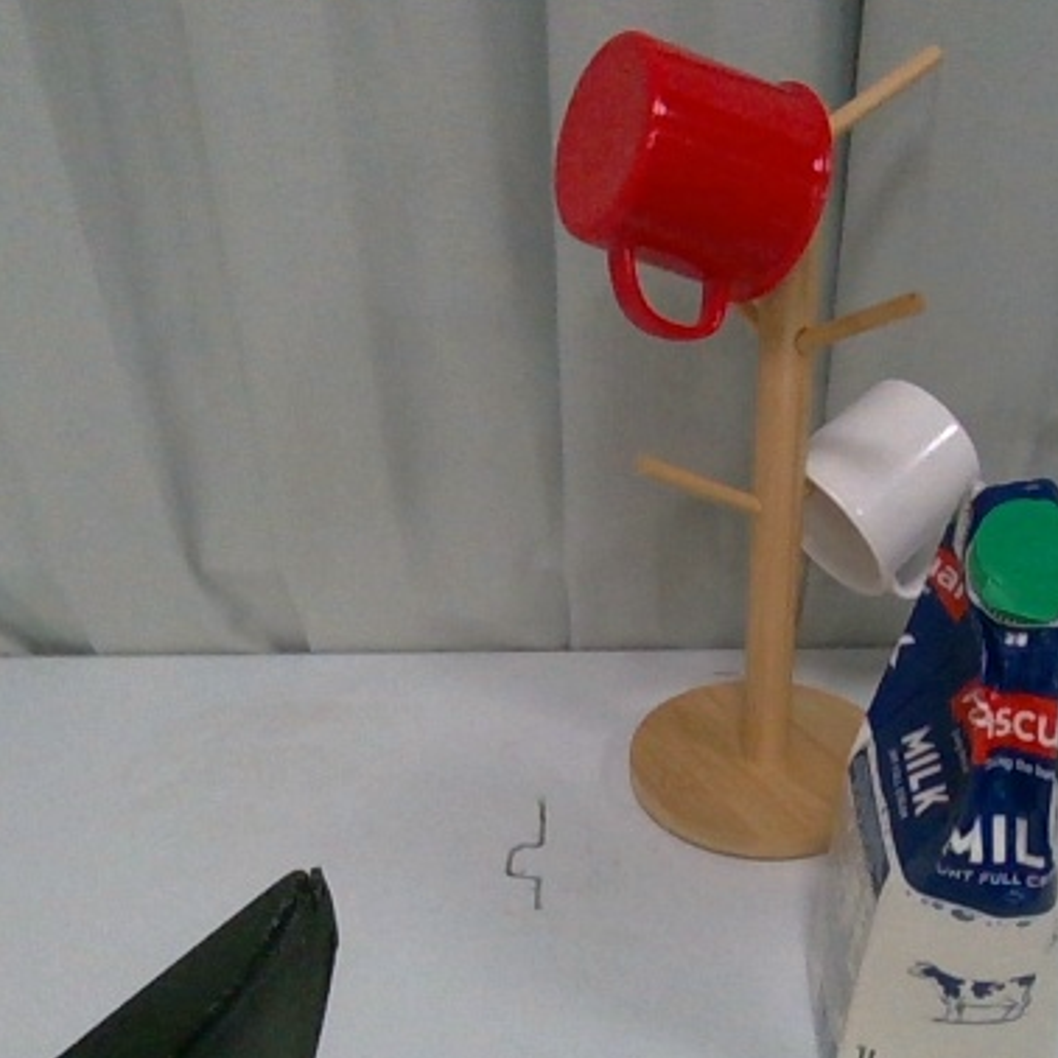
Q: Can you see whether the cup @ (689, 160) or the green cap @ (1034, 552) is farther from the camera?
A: Ranking the cup @ (689, 160) and the green cap @ (1034, 552) by depth, the farther comes out as the cup.
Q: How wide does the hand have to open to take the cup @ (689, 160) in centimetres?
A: Width-wise, the cup @ (689, 160) comes in at 8.7 centimetres.
